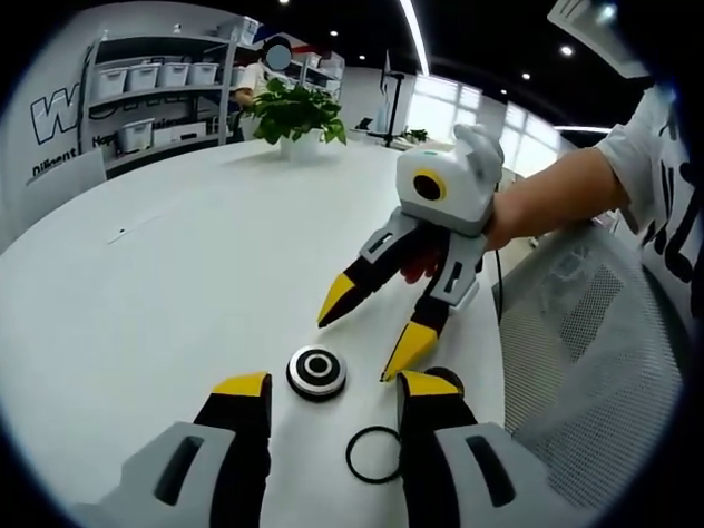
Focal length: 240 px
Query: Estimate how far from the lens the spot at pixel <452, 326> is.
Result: 23.8 centimetres.
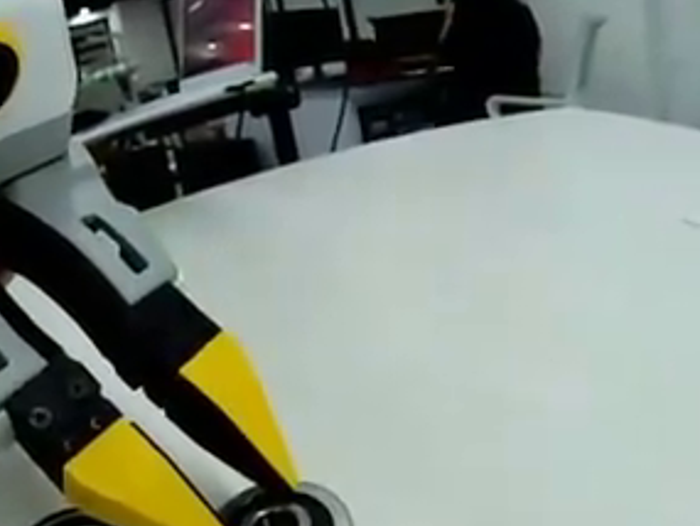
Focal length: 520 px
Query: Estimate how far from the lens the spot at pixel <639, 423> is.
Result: 17.1 centimetres.
